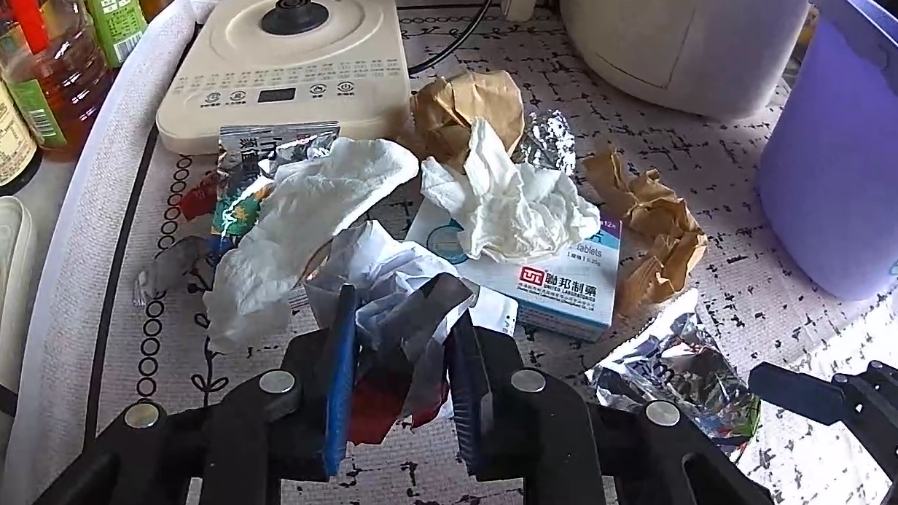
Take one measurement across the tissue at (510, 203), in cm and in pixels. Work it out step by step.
Physical size ≈ 6.1 cm
Opposite edges: (468, 150), (550, 255)
Size in pixels = sqrt((550 - 468)^2 + (255 - 150)^2) = 133 px
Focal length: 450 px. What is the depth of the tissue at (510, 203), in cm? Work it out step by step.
Distance = focal length * physical size / size in pixels = 450 * 6.1 / 133 = 20.6 cm
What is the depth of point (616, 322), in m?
0.199
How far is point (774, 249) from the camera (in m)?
0.224
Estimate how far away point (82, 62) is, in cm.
25.2
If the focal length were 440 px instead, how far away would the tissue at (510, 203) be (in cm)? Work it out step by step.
Distance = focal length * physical size / size in pixels = 440 * 6.1 / 133 = 20.2 cm
